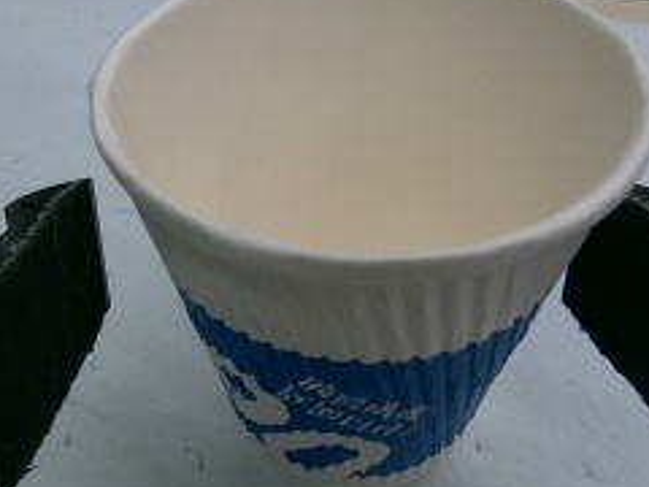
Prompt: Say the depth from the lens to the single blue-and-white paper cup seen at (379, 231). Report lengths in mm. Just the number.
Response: 127

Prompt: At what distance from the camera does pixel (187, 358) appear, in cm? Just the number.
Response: 15

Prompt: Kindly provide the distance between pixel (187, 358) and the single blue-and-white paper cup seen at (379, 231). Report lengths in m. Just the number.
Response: 0.06

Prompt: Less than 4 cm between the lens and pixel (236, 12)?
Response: nope

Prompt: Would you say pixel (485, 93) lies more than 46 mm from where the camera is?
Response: yep

